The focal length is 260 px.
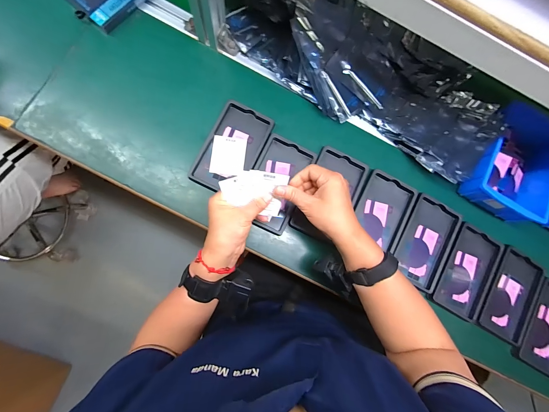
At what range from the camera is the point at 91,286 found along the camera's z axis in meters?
1.071

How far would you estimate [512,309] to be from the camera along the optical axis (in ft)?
1.575

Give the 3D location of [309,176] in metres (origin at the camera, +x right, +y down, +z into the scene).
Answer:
(0.050, -0.043, 0.372)

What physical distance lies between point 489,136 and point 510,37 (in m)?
0.222

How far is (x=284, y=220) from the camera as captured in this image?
1.471 feet

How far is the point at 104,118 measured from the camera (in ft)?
1.437

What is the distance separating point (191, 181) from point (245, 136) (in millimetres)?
123

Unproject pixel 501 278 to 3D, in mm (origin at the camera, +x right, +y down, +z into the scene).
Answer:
(425, 136, 486)

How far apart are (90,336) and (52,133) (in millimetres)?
963

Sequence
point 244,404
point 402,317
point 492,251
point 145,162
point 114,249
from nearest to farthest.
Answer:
point 244,404 < point 402,317 < point 145,162 < point 492,251 < point 114,249

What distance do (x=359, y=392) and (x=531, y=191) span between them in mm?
508

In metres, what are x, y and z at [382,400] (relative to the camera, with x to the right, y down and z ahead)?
(0.098, 0.178, 0.237)

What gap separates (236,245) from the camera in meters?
0.354

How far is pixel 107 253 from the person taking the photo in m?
1.105

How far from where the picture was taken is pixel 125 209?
1123mm

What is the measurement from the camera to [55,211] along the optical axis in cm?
98.5

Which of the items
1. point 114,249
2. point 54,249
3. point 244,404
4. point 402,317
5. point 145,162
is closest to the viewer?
point 244,404

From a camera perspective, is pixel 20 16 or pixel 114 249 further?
pixel 114 249

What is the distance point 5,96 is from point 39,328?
984 millimetres

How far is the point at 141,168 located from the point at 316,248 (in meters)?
0.324

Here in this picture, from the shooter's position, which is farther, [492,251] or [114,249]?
[114,249]

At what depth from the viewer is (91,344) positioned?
103.6 cm

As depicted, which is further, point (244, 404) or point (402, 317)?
point (402, 317)
